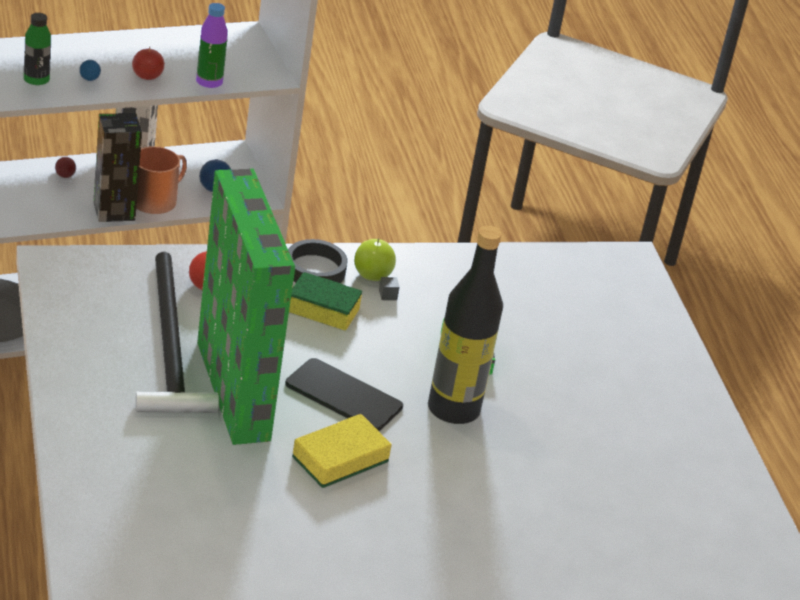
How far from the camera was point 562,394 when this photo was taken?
113.56 inches

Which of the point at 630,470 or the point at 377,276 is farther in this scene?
the point at 377,276

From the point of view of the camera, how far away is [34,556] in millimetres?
3565

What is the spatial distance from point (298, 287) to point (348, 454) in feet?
1.185

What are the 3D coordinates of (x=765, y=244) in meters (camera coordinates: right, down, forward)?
(0.853, -0.130, 4.700)

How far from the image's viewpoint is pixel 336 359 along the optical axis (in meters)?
2.875

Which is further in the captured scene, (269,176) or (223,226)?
(269,176)

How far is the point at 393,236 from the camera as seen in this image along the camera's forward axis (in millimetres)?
4511

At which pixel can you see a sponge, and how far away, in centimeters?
(325,301), 292.1 centimeters

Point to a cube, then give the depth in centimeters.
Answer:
[389,288], 299.1 centimeters

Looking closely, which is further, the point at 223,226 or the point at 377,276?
the point at 377,276

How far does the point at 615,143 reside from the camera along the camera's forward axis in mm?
4076

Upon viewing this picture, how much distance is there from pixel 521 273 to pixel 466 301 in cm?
43.7

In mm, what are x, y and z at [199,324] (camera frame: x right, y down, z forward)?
(-282, 35, 2836)

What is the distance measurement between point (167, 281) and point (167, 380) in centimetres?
21.7

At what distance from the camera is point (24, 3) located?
510.1 centimetres

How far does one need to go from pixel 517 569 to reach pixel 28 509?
1354 mm

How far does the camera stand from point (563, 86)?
423.0cm

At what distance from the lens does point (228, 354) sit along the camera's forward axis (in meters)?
2.683
